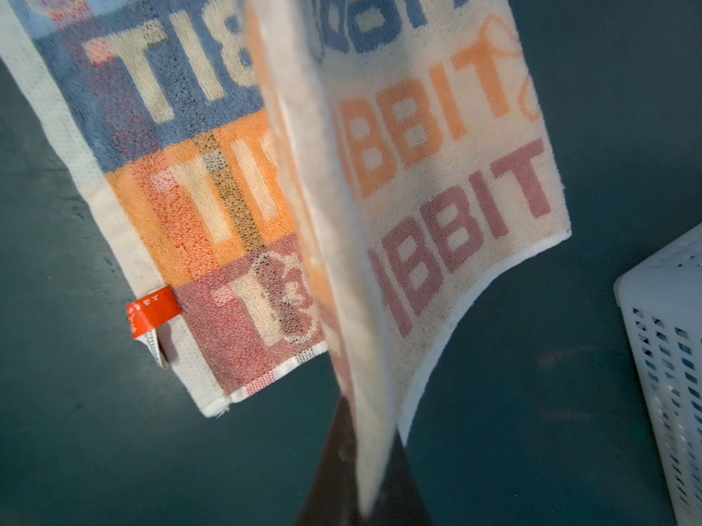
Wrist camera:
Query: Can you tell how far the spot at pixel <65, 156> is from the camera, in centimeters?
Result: 13.4 centimeters
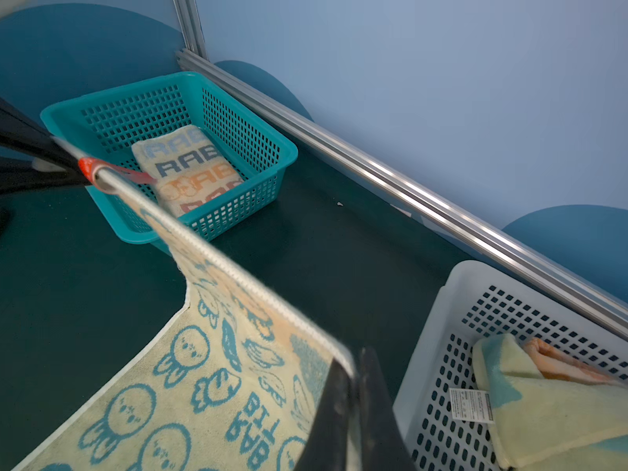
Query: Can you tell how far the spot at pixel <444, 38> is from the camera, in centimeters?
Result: 30.4 centimeters
